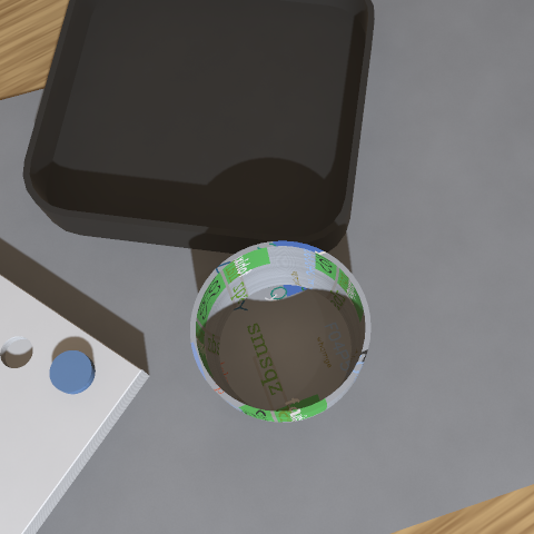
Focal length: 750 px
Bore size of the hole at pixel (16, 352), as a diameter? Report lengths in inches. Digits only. 0.7
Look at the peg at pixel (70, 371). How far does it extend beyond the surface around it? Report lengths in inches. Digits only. 0.3
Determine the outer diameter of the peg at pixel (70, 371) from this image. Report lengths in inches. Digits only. 0.9
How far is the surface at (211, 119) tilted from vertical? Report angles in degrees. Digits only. 90
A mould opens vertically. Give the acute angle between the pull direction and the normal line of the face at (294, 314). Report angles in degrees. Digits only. 0
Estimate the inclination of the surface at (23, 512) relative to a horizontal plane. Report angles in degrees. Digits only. 0
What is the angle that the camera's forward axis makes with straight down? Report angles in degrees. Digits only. 19
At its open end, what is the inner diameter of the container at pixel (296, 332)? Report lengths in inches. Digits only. 3.3
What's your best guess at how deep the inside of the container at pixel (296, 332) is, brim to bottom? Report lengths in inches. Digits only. 2.0
